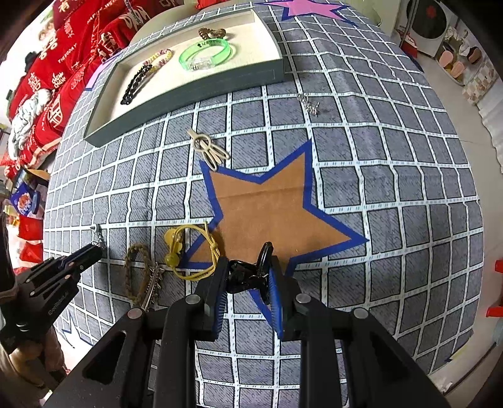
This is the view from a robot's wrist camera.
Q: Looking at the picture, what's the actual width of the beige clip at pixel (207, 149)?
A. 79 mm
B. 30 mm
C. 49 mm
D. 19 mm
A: D
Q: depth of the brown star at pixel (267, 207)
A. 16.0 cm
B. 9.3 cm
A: A
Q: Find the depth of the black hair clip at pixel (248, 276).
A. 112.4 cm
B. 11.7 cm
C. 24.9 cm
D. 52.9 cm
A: B
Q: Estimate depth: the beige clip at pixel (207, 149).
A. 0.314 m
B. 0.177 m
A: B
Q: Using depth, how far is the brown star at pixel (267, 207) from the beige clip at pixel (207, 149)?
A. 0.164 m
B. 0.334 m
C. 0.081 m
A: C
